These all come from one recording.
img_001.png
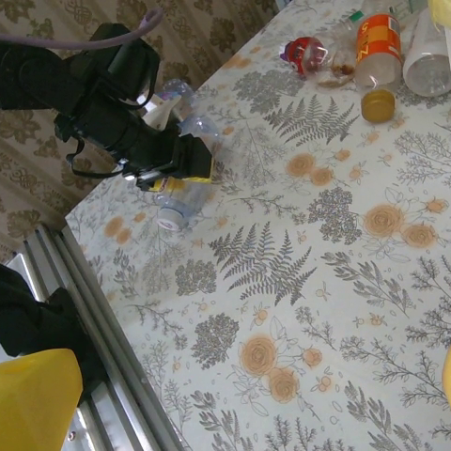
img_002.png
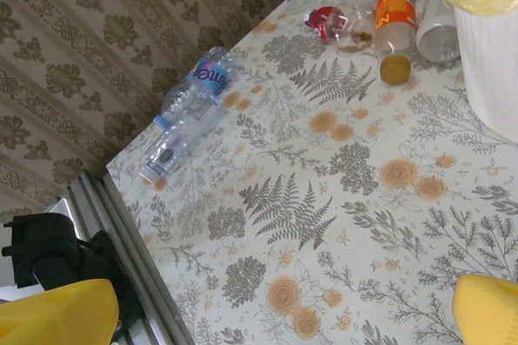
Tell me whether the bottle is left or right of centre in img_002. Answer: Right.
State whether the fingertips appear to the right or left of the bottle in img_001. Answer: Left.
